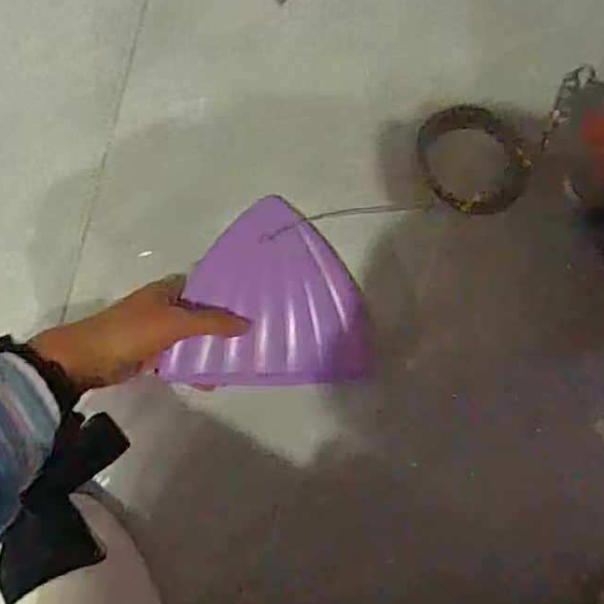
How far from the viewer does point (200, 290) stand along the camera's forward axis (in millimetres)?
472

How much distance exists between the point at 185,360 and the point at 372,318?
15.4 cm

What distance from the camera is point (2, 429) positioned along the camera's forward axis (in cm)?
32.3

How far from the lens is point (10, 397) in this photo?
0.336m

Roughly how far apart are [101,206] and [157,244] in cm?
5.5

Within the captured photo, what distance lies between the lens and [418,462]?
53.1cm

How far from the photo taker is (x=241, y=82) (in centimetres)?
49.2

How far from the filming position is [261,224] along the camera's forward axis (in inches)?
18.59

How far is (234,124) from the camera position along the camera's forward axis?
50.2 centimetres

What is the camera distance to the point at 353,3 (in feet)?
1.546

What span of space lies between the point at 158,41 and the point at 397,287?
27.3cm

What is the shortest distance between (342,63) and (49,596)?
458mm

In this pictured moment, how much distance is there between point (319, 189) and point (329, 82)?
0.084m

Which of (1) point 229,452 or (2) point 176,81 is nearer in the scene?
(2) point 176,81

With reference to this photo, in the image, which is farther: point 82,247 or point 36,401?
point 82,247

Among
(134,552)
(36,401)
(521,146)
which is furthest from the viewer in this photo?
(134,552)

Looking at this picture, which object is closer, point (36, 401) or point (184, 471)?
point (36, 401)

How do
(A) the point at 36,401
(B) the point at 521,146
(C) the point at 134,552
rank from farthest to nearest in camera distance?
(C) the point at 134,552, (B) the point at 521,146, (A) the point at 36,401

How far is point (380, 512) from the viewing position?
1.763ft

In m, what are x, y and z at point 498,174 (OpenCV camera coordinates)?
(0.145, -0.095, 0.479)

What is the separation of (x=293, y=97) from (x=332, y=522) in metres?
0.345

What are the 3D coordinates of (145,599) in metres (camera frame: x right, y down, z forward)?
(-0.124, 0.233, 0.516)

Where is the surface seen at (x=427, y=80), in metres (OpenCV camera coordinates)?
(0.094, -0.166, 0.476)
